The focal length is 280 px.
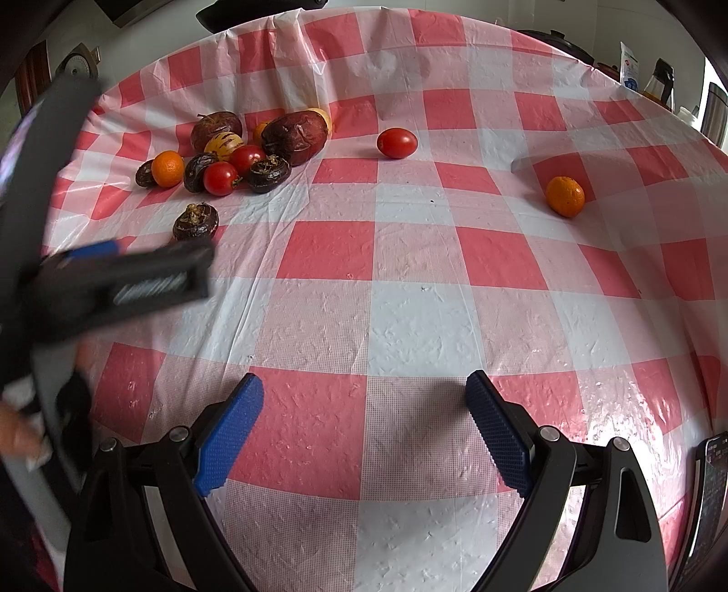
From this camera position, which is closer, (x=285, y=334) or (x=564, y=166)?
(x=285, y=334)

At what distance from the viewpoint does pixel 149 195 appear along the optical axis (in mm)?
254

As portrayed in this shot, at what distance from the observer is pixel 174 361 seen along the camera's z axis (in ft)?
0.415

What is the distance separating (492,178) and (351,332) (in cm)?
21.9

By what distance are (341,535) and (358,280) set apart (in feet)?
0.426

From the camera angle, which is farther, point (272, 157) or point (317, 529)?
point (272, 157)

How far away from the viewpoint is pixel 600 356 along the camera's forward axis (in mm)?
124

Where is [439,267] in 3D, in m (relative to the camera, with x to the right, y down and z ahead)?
(0.044, -0.021, 0.166)

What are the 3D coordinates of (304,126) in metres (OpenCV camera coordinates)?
(-0.059, -0.165, 0.223)

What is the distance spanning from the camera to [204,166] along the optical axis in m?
0.212

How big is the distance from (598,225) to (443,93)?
223 millimetres

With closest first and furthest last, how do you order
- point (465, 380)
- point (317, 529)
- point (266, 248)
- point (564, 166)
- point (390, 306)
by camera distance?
point (317, 529) < point (465, 380) < point (390, 306) < point (266, 248) < point (564, 166)

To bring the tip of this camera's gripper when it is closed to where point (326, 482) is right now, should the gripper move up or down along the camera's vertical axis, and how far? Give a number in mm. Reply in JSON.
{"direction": "down", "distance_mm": 36}

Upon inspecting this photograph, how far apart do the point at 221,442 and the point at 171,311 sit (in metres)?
0.115

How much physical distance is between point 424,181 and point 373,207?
65 millimetres

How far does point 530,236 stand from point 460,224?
5.9 centimetres

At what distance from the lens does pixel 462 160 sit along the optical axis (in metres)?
0.260

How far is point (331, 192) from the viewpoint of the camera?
0.220 metres

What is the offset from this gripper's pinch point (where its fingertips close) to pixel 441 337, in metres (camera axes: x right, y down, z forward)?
(0.036, -0.019, 0.008)

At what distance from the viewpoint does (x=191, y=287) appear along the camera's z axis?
9.8 centimetres

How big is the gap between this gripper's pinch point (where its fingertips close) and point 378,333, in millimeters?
24

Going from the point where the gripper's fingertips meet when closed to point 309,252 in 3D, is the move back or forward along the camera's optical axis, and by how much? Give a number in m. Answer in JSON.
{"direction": "forward", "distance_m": 0.046}

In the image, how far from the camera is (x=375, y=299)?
0.498 feet

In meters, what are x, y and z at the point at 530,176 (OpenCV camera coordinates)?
(0.175, -0.133, 0.240)

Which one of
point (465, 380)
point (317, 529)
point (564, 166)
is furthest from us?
point (564, 166)

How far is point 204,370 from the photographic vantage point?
0.125 meters

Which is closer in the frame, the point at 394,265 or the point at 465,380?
the point at 465,380
